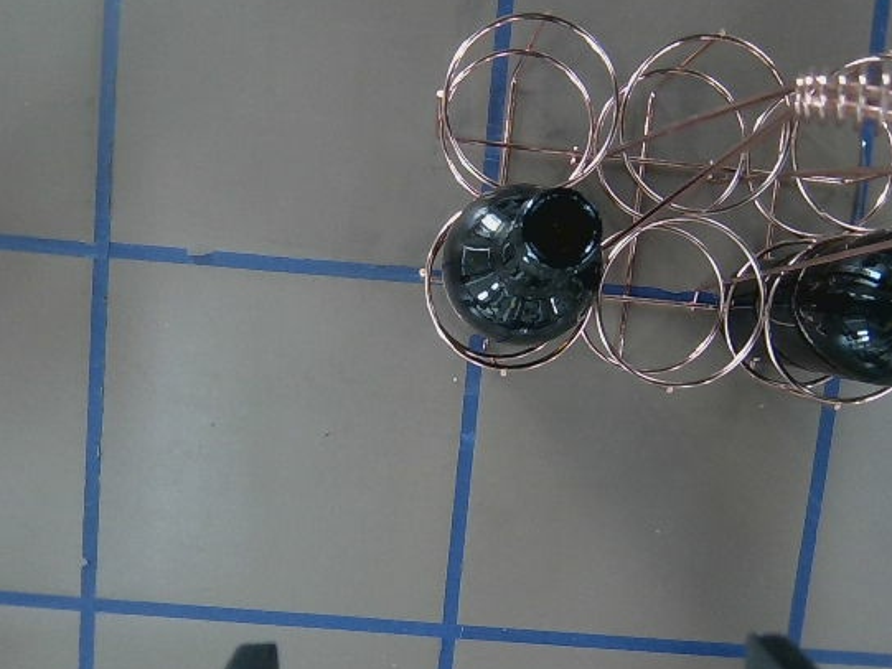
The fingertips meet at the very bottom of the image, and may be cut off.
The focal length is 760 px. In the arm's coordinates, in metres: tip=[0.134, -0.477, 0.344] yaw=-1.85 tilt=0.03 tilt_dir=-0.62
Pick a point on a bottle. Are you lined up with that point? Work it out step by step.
Bottle: at (884, 317)
Spot straight below the gripper: (465, 427)
Offset right in the picture ≈ 0.178 m
Offset up in the picture ≈ 0.068 m
Picture right, in the arm's axes = (cos(yaw), sin(yaw)) = (cos(-1.85), sin(-1.85)) = (-0.276, -0.961)
Picture up, in the arm's axes = (-sin(yaw), cos(yaw)) = (0.961, -0.276)
Move = offset right · picture right + offset up · picture up = 0.178 · (-0.276, -0.961) + 0.068 · (0.961, -0.276) = (0.016, -0.190) m
Goal = tip + move = (0.134, -0.477) + (0.016, -0.190) = (0.150, -0.667) m
Distance to move = √(0.016² + (-0.190)²) = 0.191 m
Lined up (within 0.02 m)? 0.191 ≥ 0.02, so no
